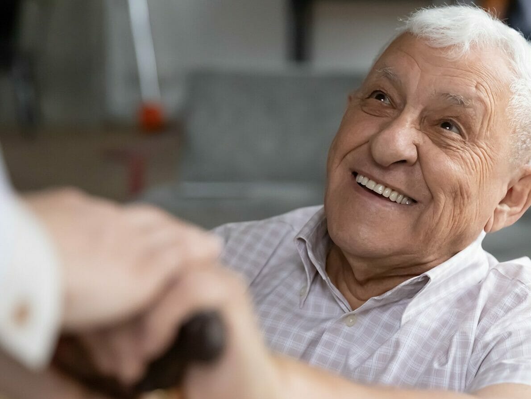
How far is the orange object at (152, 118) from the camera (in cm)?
662.1
